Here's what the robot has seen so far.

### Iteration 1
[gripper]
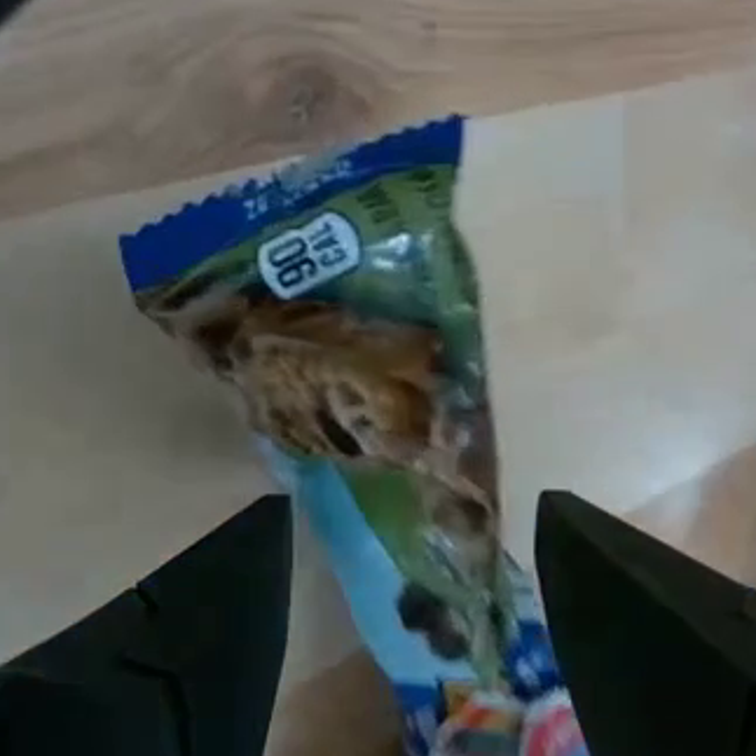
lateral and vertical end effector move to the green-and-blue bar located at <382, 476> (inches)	left by 0.2 and up by 0.4

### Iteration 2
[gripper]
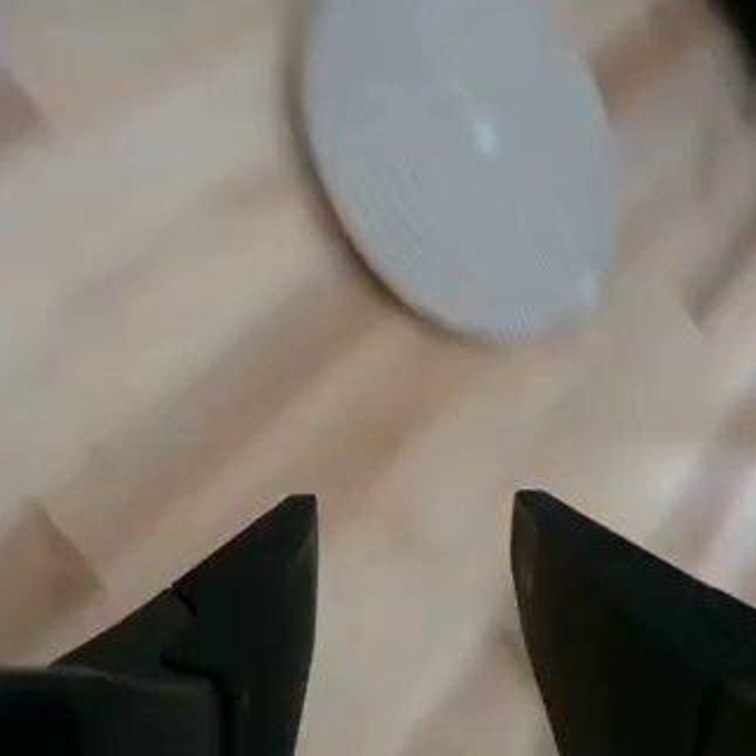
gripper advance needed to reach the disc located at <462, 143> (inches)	11.2
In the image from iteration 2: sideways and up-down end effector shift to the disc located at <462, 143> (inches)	right by 1.6 and up by 1.8
